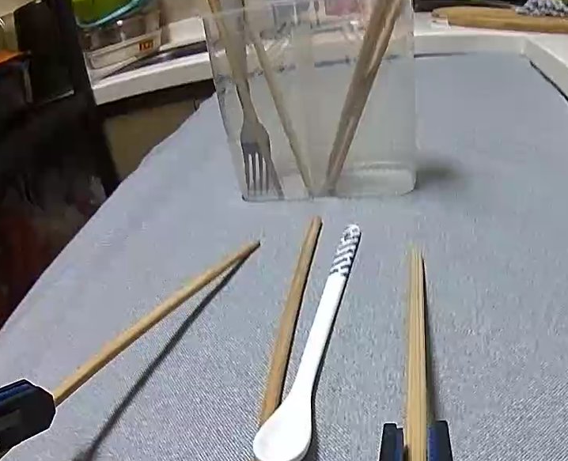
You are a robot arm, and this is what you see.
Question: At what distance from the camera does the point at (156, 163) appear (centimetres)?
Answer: 53.2

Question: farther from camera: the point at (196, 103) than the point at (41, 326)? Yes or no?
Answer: Yes

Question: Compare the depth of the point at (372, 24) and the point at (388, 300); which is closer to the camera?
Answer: point at (388, 300)

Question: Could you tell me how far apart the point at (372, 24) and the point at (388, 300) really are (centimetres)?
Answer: 18.2

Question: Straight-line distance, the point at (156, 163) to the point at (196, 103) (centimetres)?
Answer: 39.1

